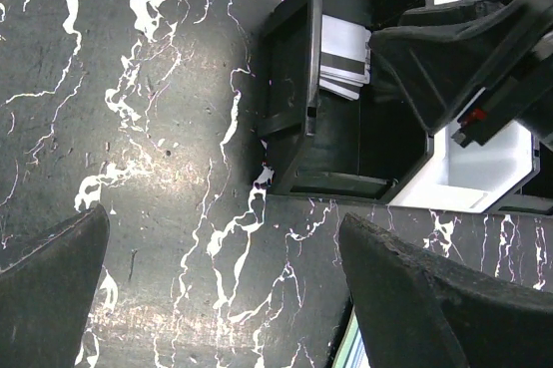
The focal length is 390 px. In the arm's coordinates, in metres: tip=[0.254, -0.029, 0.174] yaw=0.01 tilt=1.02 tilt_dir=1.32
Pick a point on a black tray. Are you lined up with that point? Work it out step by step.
Black tray: at (293, 97)
Where the gripper would land, going straight down: (142, 213)
Gap right in the picture ≈ 0.101 m
Gap up in the picture ≈ 0.087 m
Picture right, in the arm's axes = (cos(yaw), sin(yaw)) = (cos(0.01), sin(0.01)) = (1.000, 0.010)
Picture up, in the arm's axes = (-sin(yaw), cos(yaw)) = (-0.010, 1.000)
Move = gap right × picture right + gap up × picture up = 0.101 × (1.000, 0.010) + 0.087 × (-0.010, 1.000) = (0.100, 0.088) m
Goal = tip + move = (0.254, -0.029) + (0.100, 0.088) = (0.354, 0.059) m
Distance to move = √(0.100² + 0.088²) = 0.133 m
Lined up (within 0.02 m)? 0.133 ≥ 0.02, so no
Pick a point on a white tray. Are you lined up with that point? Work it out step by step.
White tray: at (473, 167)
Where the gripper would land, going straight down: (142, 213)
Gap right in the picture ≈ 0.312 m
Gap up in the picture ≈ 0.044 m
Picture right, in the arm's axes = (cos(yaw), sin(yaw)) = (cos(0.01), sin(0.01)) = (1.000, 0.010)
Picture up, in the arm's axes = (-sin(yaw), cos(yaw)) = (-0.010, 1.000)
Move = gap right × picture right + gap up × picture up = 0.312 × (1.000, 0.010) + 0.044 × (-0.010, 1.000) = (0.312, 0.047) m
Goal = tip + move = (0.254, -0.029) + (0.312, 0.047) = (0.566, 0.018) m
Distance to move = √(0.312² + 0.047²) = 0.316 m
Lined up (within 0.02 m)? 0.316 ≥ 0.02, so no
